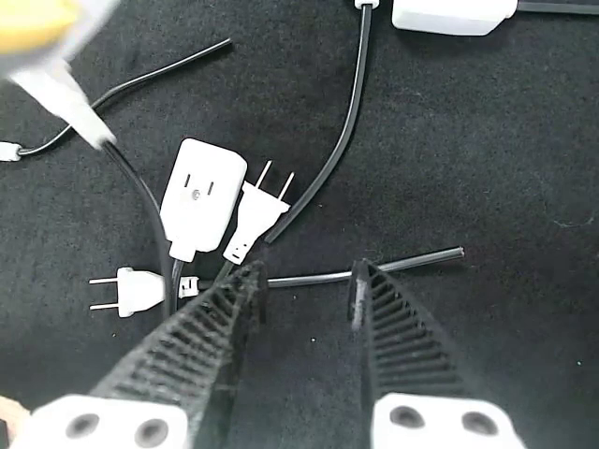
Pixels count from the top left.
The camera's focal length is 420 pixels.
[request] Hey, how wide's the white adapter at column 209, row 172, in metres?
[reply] 0.031 metres
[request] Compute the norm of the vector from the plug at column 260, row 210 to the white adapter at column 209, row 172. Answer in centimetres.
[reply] 3.0 centimetres
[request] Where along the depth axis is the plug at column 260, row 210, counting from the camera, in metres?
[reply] 0.202 metres
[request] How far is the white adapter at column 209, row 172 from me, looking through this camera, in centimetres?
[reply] 19.8 centimetres
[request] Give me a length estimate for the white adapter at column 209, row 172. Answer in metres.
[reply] 0.056 metres
